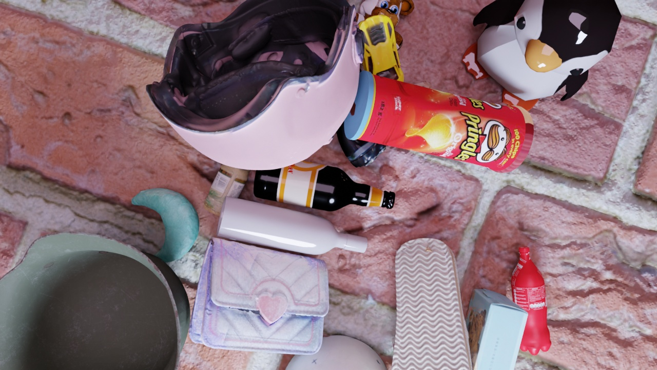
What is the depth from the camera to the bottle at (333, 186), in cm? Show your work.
Edges: (254, 176), (395, 199)
Actual span parallel to the image plane ~ 18.7 cm
Span in the image = sqrt((395 - 254)**2 + (199 - 176)**2) = 143 px
Focal length ~ 470 px
Depth = focal length * actual span / span in the image = 470 * 18.7 / 143 = 61.5 cm
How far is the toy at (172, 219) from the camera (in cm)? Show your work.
Edges: (149, 188), (181, 258)
Actual span parallel to the image plane ~ 10.3 cm
Span in the image = sqrt((181 - 149)**2 + (258 - 188)**2) = 77 px
Depth = focal length * actual span / span in the image = 470 * 10.3 / 77 = 62.9 cm
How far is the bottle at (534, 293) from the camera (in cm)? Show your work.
Edges: (523, 246), (535, 354)
Actual span parallel to the image plane ~ 14.5 cm
Span in the image = sqrt((535 - 523)**2 + (354 - 246)**2) = 109 px
Depth = focal length * actual span / span in the image = 470 * 14.5 / 109 = 62.5 cm
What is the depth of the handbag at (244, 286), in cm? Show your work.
Edges: (197, 288), (327, 313)
Actual span parallel to the image plane ~ 16.4 cm
Span in the image = sqrt((327 - 197)**2 + (313 - 288)**2) = 132 px
Depth = focal length * actual span / span in the image = 470 * 16.4 / 132 = 58.4 cm
